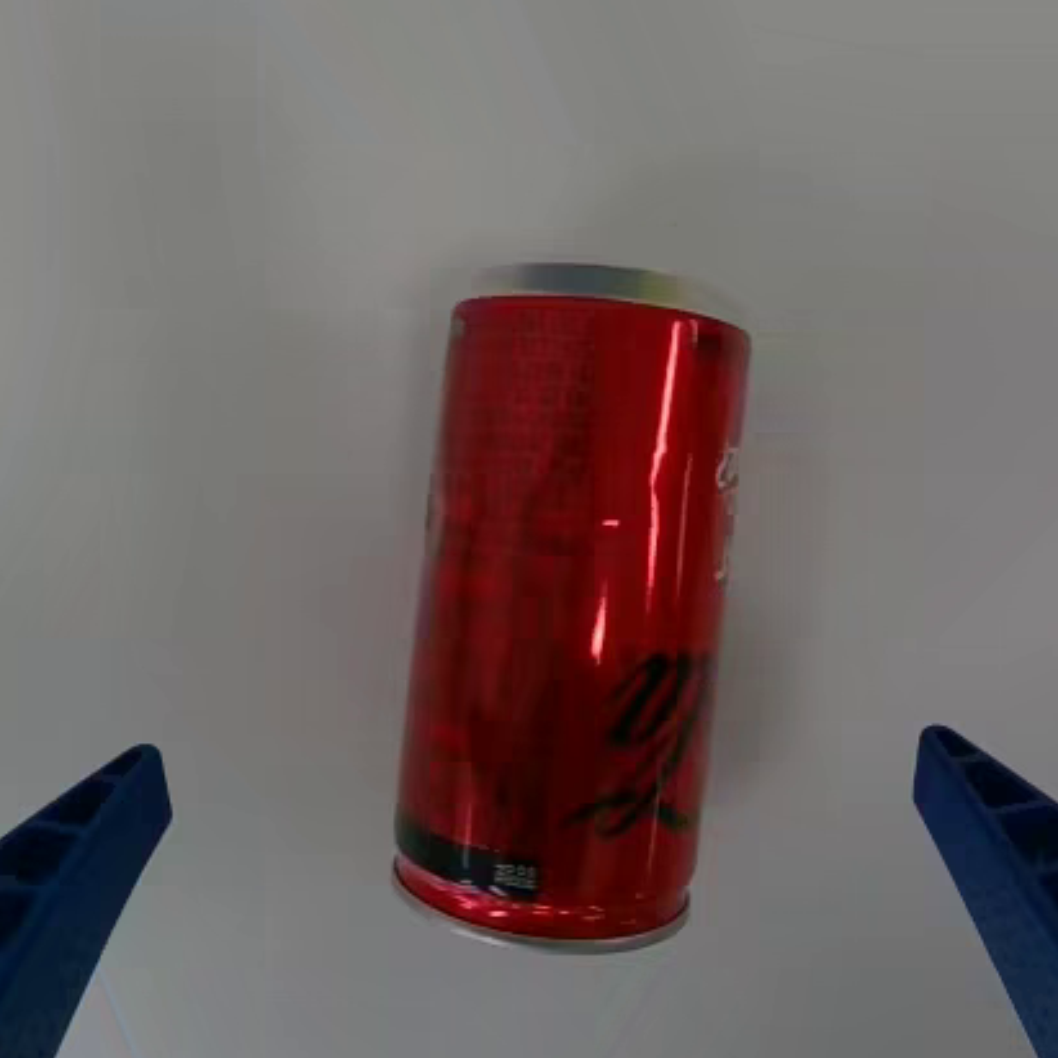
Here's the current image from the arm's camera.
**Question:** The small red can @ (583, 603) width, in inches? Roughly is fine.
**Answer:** 2 inches

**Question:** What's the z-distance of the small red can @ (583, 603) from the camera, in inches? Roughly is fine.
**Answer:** 6 inches

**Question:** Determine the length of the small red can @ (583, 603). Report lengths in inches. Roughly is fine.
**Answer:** 4 inches

